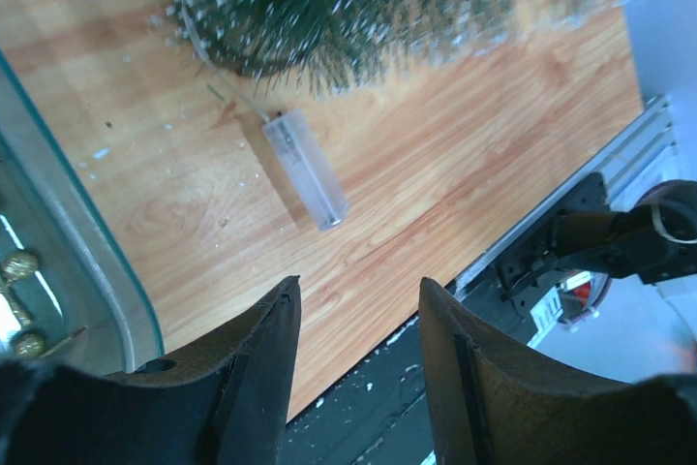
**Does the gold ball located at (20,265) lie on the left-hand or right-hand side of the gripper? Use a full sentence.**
To bring the tool in line with the gold ball located at (20,265), nudge it left.

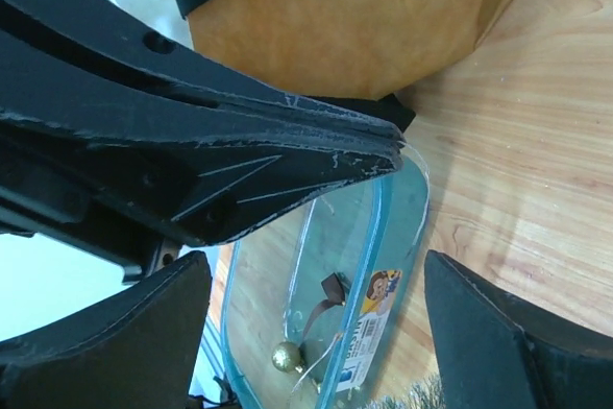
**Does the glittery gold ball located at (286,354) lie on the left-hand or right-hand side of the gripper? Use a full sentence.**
To bring the tool in line with the glittery gold ball located at (286,354), nudge it left.

